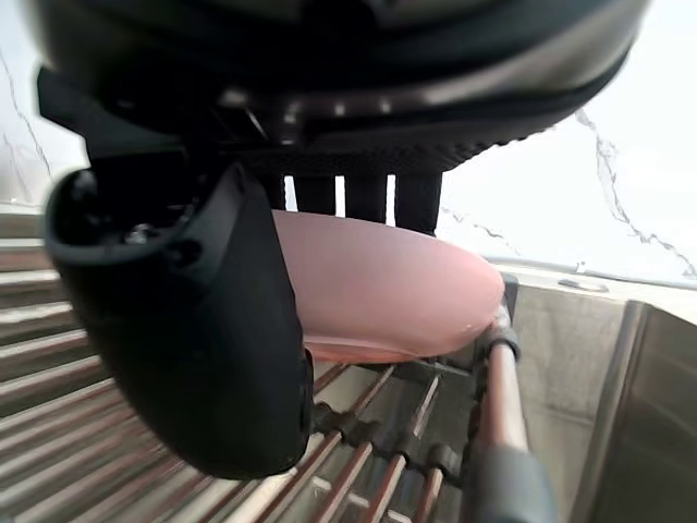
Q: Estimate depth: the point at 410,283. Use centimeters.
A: roughly 8.7 centimeters
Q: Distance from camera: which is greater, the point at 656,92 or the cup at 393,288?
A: the point at 656,92
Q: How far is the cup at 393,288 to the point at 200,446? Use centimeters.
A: roughly 5.3 centimeters
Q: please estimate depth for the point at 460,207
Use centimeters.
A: roughly 35.2 centimeters
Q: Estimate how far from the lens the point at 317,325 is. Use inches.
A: roughly 3.2 inches
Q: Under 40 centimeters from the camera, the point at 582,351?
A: yes
